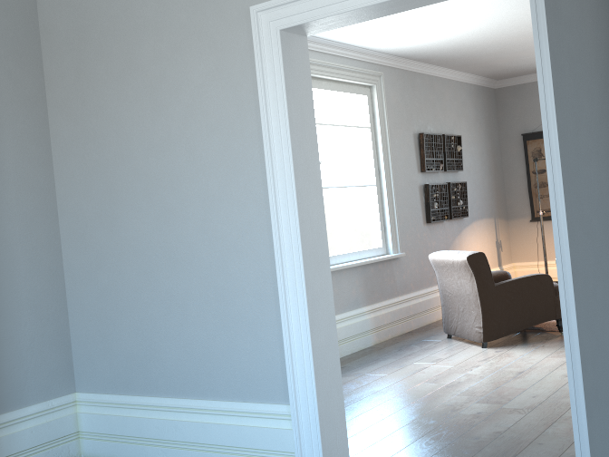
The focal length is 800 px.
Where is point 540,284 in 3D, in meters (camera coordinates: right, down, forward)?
(1.97, 0.46, 6.71)

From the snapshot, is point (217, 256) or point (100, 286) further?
point (100, 286)

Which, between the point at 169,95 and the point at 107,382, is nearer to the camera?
the point at 169,95

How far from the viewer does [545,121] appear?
227 cm

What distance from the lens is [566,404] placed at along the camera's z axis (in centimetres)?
460

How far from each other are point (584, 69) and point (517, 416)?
100 inches

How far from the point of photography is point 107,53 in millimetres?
4266

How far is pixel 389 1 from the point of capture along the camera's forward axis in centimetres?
332

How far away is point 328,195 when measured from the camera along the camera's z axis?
28.4 m

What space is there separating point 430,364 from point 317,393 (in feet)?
8.88

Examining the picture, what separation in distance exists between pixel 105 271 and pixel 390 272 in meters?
3.90

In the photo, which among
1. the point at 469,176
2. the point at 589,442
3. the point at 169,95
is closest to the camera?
the point at 589,442

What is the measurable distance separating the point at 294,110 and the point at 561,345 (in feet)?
12.2

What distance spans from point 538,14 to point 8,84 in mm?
3104

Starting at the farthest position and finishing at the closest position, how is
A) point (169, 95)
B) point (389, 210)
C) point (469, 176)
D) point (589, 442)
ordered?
point (469, 176) > point (389, 210) > point (169, 95) > point (589, 442)

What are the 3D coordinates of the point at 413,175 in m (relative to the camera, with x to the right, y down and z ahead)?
(1.14, -0.55, 8.37)

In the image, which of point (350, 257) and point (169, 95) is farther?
point (350, 257)

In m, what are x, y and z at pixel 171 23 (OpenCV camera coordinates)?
(-0.66, -1.03, 4.00)

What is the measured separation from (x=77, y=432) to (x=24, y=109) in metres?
1.83

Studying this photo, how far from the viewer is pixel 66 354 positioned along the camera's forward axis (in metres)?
4.55

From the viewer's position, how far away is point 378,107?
7.81 meters

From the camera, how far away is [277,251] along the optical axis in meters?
3.68

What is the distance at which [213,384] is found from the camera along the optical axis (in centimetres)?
400
